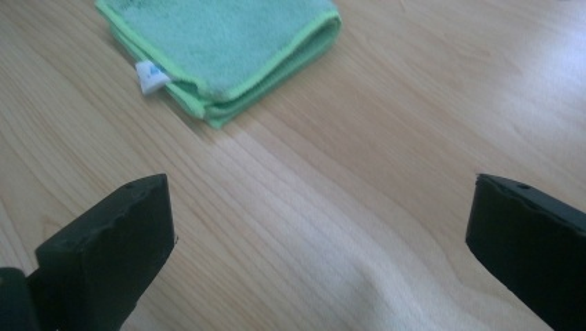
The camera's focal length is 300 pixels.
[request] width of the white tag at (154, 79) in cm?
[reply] roughly 1.5 centimeters
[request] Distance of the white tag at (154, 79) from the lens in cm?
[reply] roughly 18.1 centimeters
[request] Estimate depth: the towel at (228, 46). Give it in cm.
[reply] roughly 19.9 centimeters
